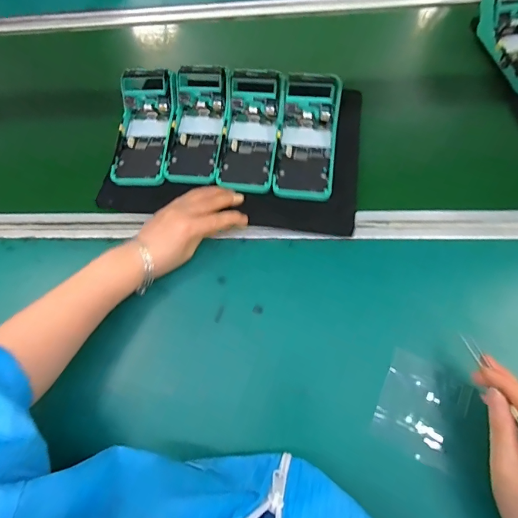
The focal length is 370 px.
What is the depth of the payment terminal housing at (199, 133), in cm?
53.4
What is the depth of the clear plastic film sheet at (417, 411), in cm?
38.2
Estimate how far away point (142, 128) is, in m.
0.517
